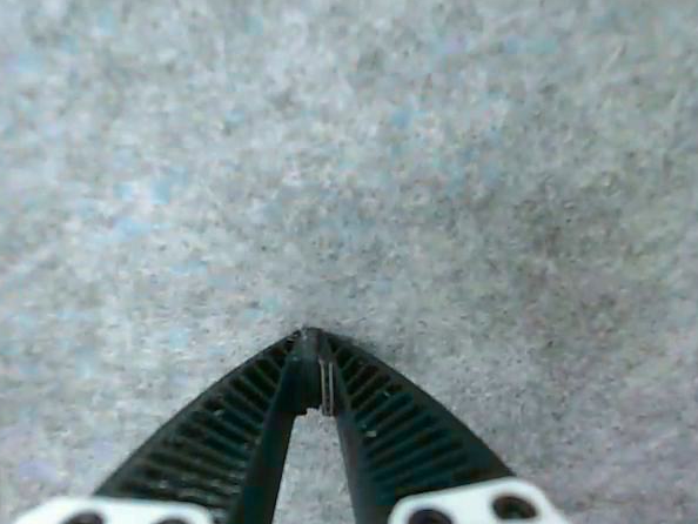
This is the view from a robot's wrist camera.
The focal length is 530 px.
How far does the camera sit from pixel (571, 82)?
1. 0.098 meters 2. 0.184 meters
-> 1
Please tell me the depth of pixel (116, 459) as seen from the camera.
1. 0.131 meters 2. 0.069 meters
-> 1
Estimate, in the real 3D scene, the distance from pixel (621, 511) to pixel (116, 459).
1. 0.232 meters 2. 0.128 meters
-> 2
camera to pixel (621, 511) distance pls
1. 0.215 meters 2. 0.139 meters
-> 2
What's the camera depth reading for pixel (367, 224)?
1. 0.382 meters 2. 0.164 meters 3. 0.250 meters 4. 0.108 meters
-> 4
